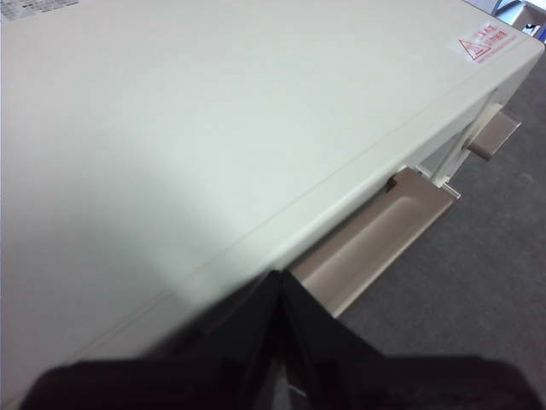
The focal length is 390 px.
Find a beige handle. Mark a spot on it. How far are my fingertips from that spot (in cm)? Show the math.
Where the fingertips would meet: pixel (282, 298), depth ≈ 12.3 cm
Beige handle: pixel (380, 240), depth ≈ 15.7 cm
Ahead = object depth - fingertip depth = 15.7 - 12.3 = 3.4 cm
Right of the fingertips ≈ 4.0 cm
Down from the fingertips ≈ -1.6 cm
Straight-line distance = sqrt(ahead^2 + right^2 + down^2) = sqrt(3.4^2 + 4.0^2 + (-1.6)^2) = 5.5 cm
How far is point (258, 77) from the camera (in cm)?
18.4
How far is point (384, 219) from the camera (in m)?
0.163
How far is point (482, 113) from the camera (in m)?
0.236
